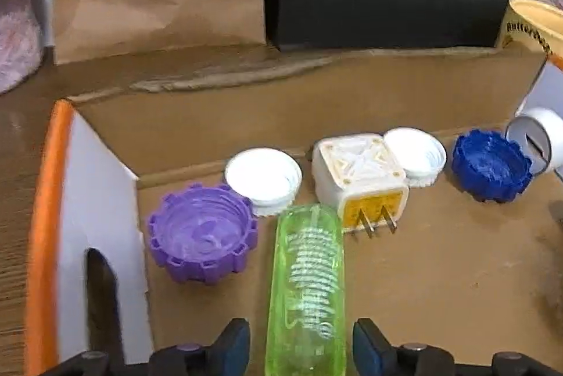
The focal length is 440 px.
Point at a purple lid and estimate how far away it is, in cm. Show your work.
Location: (203, 230)
Edges: (149, 233), (257, 233)
Apparent span = 257 - 149 = 108 px
True span ~ 5.3 cm
Distance from the camera = focal length * true span / apparent span = 440 * 5.3 / 108 = 21.6 cm
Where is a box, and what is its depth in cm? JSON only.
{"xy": [470, 278], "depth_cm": 21.9}
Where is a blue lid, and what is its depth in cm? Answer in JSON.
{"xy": [490, 165], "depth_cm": 25.3}
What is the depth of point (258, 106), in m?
0.236
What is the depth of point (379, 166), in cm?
22.2
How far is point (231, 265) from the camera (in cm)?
20.2
